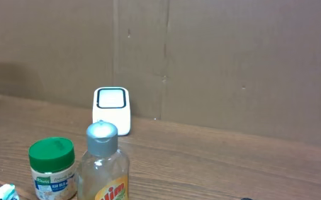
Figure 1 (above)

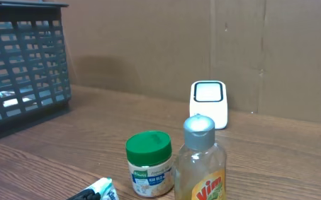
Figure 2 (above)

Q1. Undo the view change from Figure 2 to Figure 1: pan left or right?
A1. left

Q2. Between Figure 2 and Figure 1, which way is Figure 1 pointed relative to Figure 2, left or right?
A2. right

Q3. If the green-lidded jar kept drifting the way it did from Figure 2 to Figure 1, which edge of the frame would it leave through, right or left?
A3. left

